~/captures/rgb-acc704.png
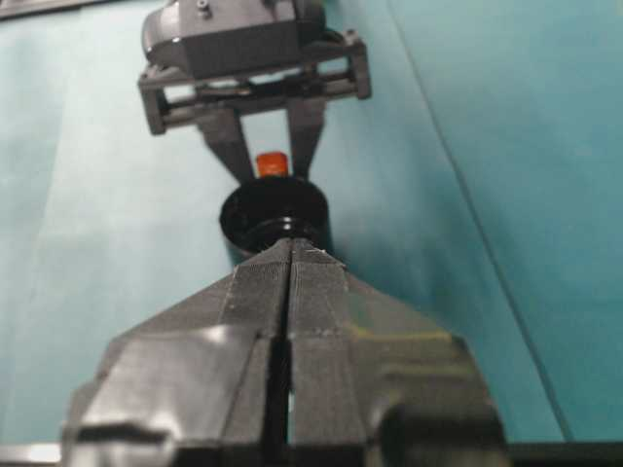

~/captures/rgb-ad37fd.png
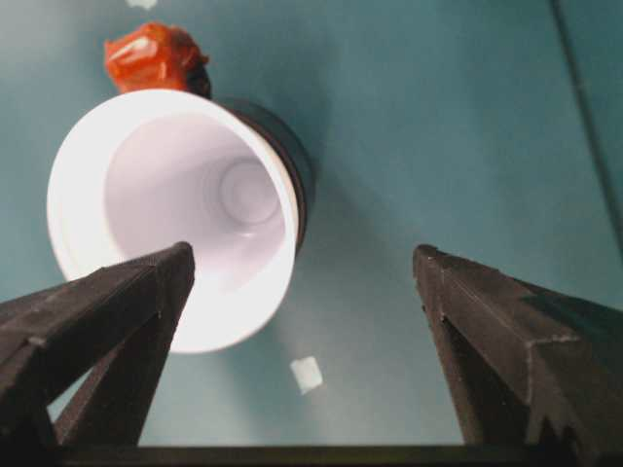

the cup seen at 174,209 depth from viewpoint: 9.3 inches
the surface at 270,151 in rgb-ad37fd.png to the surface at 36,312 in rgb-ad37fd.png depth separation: 4.3 inches
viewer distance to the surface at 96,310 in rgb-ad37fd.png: 3.1 inches
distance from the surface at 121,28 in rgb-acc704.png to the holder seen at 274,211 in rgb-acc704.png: 16.3 inches
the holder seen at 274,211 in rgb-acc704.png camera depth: 17.1 inches
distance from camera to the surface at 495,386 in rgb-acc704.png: 14.6 inches
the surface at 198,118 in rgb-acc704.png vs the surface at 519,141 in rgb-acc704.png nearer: the surface at 198,118 in rgb-acc704.png
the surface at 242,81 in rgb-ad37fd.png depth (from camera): 10.2 inches
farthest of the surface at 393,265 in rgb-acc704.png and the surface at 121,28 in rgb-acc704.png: the surface at 121,28 in rgb-acc704.png
